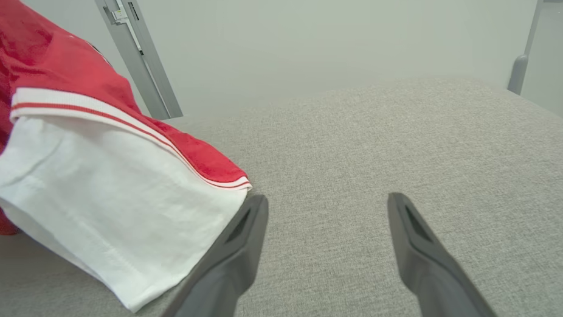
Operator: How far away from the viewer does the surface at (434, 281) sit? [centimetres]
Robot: 6.8 cm from the camera.
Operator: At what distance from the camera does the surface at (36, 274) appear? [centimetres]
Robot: Depth: 23.3 cm.
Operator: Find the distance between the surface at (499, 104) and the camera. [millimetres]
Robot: About 342 mm.
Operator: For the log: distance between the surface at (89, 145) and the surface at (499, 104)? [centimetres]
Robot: I'd say 41.1 cm.
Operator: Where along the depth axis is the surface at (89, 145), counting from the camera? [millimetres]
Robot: 191 mm.
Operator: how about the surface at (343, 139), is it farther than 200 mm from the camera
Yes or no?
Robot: Yes
